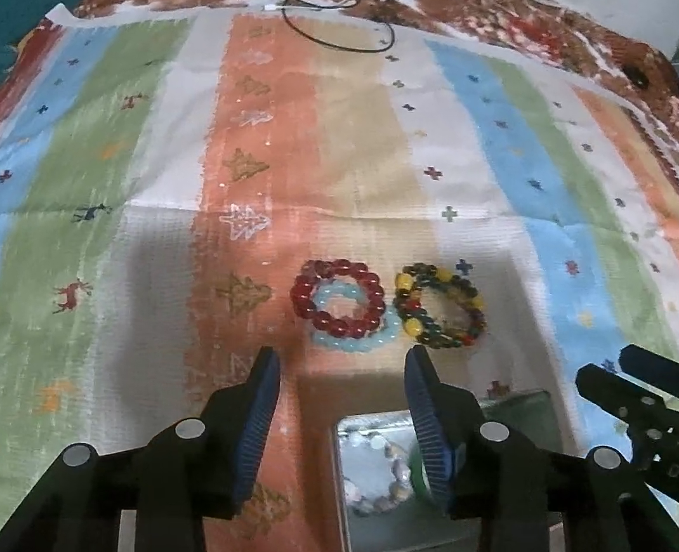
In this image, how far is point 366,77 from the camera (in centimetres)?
45.7

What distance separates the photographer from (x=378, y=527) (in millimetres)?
212

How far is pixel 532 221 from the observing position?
0.376 metres

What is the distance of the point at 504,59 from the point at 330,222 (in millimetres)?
554

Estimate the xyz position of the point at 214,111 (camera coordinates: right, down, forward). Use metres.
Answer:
(-0.132, -0.172, 0.369)

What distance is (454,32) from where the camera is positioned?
613 millimetres

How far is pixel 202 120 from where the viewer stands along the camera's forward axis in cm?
35.9

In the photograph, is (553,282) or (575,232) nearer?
(553,282)

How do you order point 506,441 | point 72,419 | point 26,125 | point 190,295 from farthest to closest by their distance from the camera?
point 26,125
point 190,295
point 72,419
point 506,441

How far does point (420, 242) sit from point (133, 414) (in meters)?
0.265

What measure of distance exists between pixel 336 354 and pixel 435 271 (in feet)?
0.376

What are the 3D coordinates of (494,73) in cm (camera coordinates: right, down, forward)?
(26.3, -34.1, 55.9)

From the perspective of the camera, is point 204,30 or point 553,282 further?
point 204,30

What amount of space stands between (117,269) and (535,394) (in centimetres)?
30.4

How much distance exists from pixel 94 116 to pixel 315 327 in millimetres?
332

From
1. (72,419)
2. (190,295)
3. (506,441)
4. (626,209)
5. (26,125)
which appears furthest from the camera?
(626,209)

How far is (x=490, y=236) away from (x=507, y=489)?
324 millimetres

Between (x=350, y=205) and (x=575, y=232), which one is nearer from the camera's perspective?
(x=350, y=205)

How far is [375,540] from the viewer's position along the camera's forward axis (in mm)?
207

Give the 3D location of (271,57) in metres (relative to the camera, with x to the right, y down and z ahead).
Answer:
(-0.088, -0.279, 0.439)

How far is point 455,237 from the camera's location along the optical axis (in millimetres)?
348

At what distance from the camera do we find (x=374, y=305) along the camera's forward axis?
29.4cm

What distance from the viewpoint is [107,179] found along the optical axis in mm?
303
